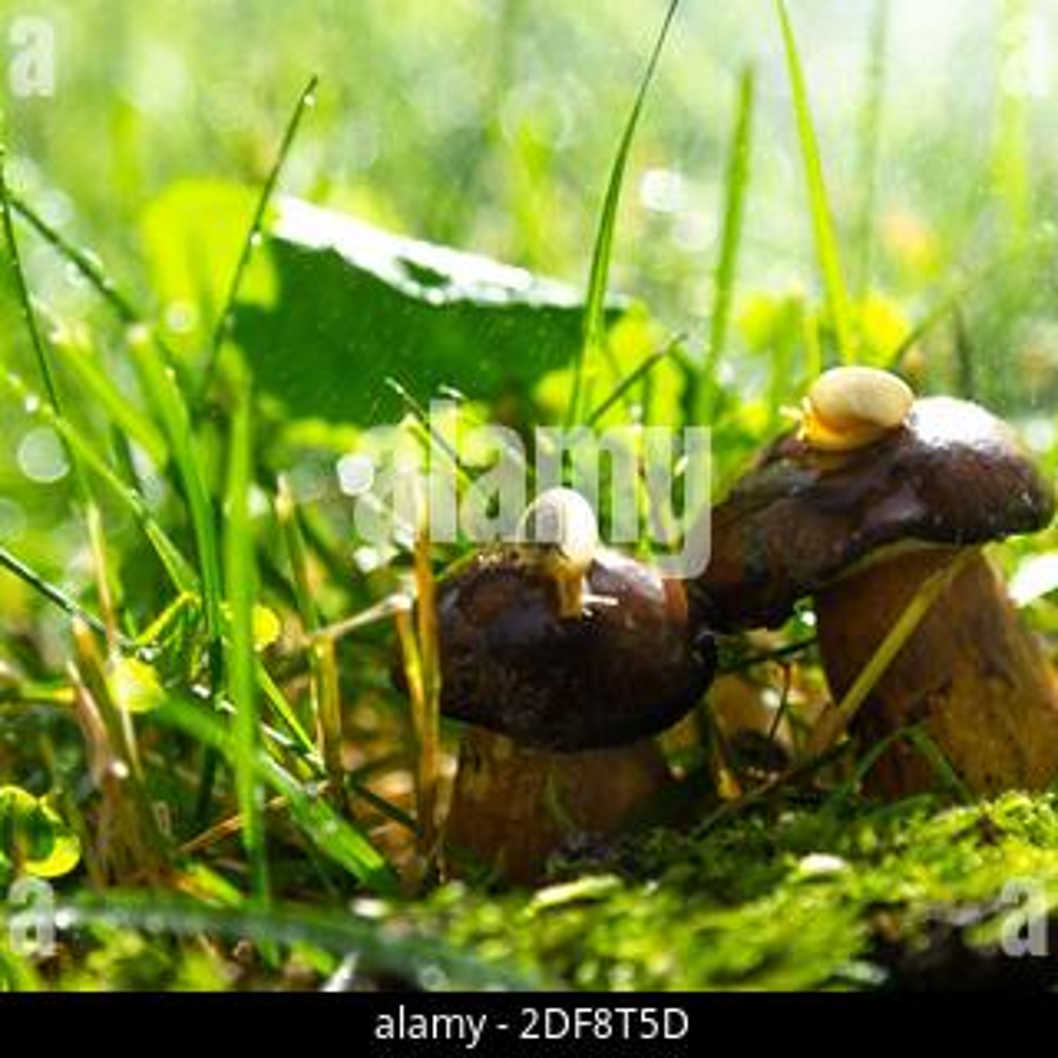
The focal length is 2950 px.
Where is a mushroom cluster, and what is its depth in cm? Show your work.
Pixel: (775, 547)
Edges: (444, 712), (1053, 514)
Size in the image = sqrt((1053 - 444)^2 + (712 - 514)^2) = 640 px
Real size: about 10.4 cm
Depth = focal length * real size / size in the image = 2950 * 10.4 / 640 = 47.9 cm
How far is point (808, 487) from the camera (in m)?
0.481
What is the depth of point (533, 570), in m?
0.469
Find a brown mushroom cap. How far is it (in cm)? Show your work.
Pixel: (867, 507)
Edges: (699, 580), (1023, 451)
Size in the image = sqrt((1023 - 699)^2 + (580 - 451)^2) = 349 px
Real size: about 5.7 cm
Depth = focal length * real size / size in the image = 2950 * 5.7 / 349 = 48.2 cm
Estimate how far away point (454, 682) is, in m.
0.471
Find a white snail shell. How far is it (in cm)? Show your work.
Pixel: (854, 408)
Edges: (801, 428), (907, 388)
Size in the image = sqrt((907 - 801)^2 + (428 - 388)^2) = 113 px
Real size: about 1.8 cm
Depth = focal length * real size / size in the image = 2950 * 1.8 / 113 = 47.0 cm
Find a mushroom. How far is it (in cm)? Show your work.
Pixel: (877, 560)
Edges: (808, 395), (1016, 785)
Size in the image = sqrt((1016 - 808)^2 + (785 - 395)^2) = 442 px
Real size: about 7.2 cm
Depth = focal length * real size / size in the image = 2950 * 7.2 / 442 = 48.1 cm
